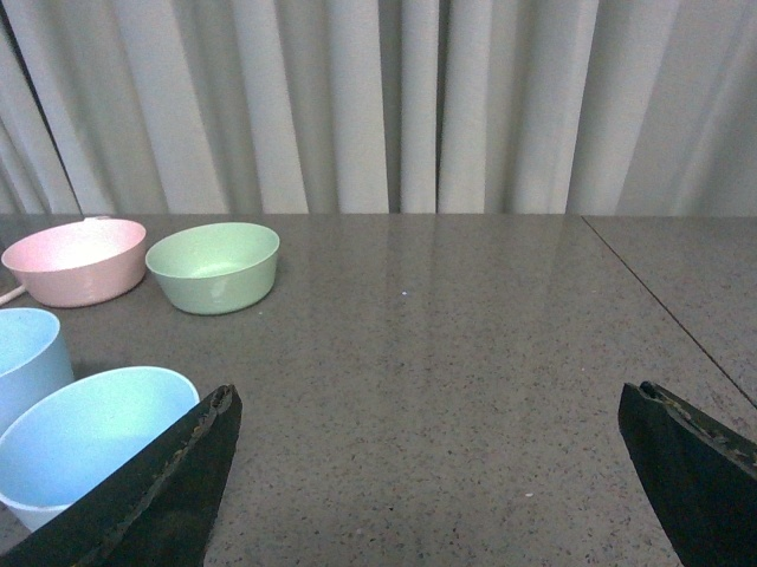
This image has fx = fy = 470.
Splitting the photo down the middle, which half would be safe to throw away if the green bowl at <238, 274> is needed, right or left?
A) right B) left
A
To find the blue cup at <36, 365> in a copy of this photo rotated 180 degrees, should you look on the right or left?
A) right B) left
A
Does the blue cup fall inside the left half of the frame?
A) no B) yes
B
